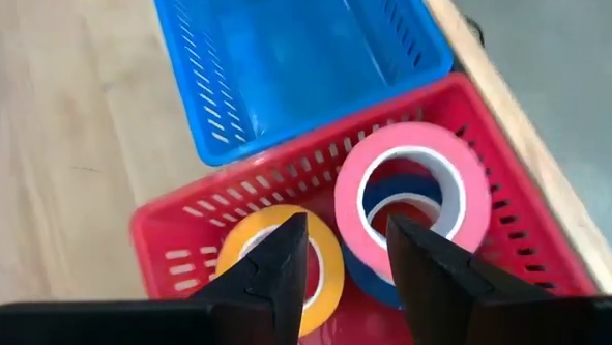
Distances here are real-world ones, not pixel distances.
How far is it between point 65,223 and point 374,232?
0.628 feet

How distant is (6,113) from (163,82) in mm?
112

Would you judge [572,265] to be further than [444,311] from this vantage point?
Yes

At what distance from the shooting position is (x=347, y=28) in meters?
0.209

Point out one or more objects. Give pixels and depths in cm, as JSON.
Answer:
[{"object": "red basket", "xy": [500, 214], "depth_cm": 13.8}]

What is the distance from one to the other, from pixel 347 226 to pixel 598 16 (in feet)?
4.727

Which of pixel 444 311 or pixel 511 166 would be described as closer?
pixel 444 311

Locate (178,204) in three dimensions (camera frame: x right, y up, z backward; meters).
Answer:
(-0.054, -0.014, -0.144)

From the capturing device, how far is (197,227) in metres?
0.166

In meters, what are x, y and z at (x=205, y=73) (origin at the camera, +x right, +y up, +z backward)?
(-0.052, 0.052, -0.176)

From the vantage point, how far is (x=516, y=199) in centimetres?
12.6

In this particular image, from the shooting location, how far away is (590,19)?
3.468ft

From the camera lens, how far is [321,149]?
0.478 ft

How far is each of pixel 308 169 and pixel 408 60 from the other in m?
0.074

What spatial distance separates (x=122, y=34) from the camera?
0.235 meters

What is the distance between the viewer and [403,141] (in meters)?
0.134

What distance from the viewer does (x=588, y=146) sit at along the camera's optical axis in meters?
0.970

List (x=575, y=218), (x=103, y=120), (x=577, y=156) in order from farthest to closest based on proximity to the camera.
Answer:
1. (x=577, y=156)
2. (x=103, y=120)
3. (x=575, y=218)
